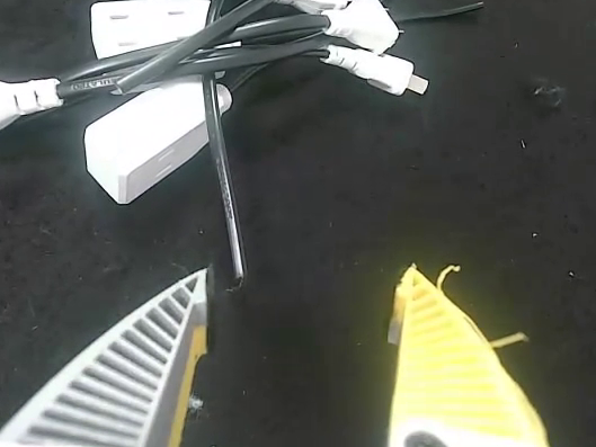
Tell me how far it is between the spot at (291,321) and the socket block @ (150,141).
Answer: About 0.082m
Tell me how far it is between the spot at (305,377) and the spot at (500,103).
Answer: About 0.162m
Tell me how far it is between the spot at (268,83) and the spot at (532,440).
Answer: About 0.175m
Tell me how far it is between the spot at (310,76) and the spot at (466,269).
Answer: About 0.107m
